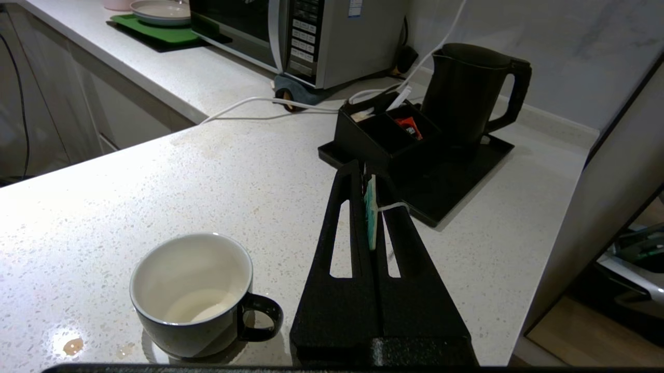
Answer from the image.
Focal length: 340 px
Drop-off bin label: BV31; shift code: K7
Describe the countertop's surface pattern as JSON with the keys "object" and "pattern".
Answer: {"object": "countertop", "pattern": "speckled"}
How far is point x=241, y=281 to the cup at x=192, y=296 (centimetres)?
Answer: 5.1 centimeters.
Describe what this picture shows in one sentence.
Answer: A black gripper holds a small, thin green-and-white item above a pale speckled countertop with a mug, a black kettle on a tray, a black organizer box and a microwave.
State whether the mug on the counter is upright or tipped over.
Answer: Upright
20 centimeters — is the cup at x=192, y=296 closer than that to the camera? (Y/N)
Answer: N.
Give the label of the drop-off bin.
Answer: BV31
